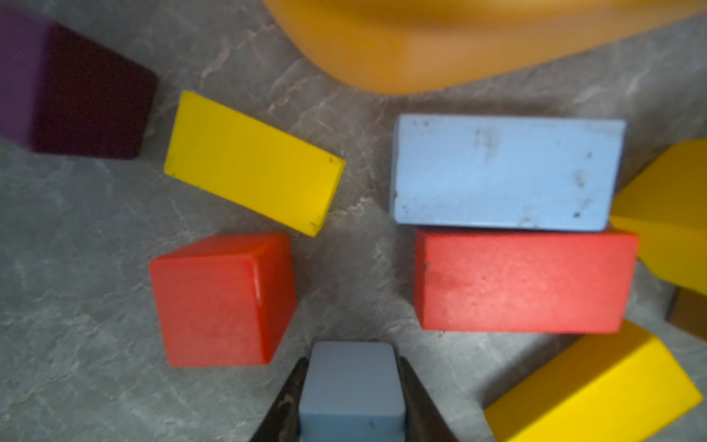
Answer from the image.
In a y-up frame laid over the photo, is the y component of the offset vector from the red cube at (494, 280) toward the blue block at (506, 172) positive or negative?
Positive.
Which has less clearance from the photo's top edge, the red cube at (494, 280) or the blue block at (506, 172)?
The blue block.
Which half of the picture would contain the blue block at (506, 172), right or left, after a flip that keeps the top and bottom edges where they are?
Left.
